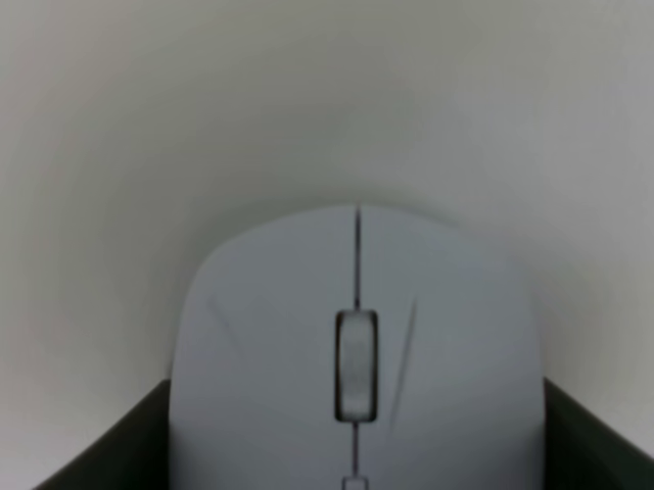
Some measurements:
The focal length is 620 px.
how far away is the spot at pixel (63, 26) from the camera in this shot
I need it in mm. Somewhere near 86 mm.
what is distance of the spot at pixel (72, 71) to the camera
I need it in mm. About 89 mm.
Give the pixel coordinates of the white mouse. (356, 336)
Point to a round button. I can't spot any round button.
